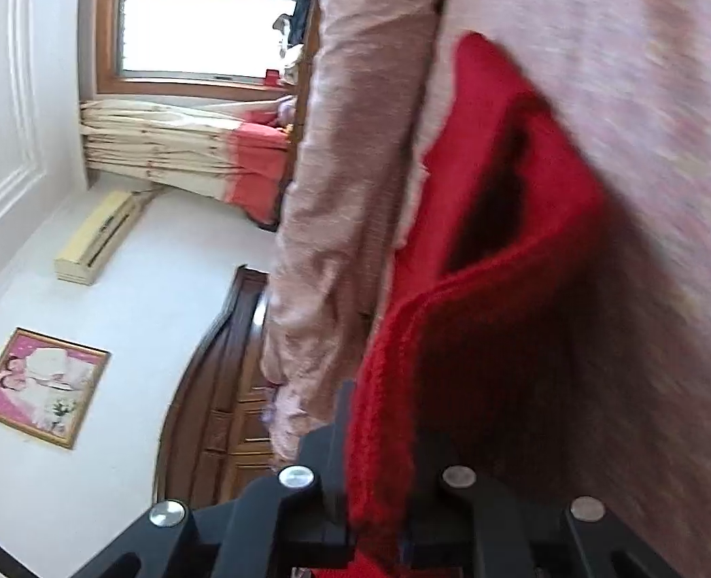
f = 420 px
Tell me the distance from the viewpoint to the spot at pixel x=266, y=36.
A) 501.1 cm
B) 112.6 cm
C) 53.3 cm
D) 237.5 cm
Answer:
D
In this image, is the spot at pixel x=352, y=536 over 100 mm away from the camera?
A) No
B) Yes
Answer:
A
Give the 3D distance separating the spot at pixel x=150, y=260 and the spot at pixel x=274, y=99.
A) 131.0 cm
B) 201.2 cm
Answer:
A
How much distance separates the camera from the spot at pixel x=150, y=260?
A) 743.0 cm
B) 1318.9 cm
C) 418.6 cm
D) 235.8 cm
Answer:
D
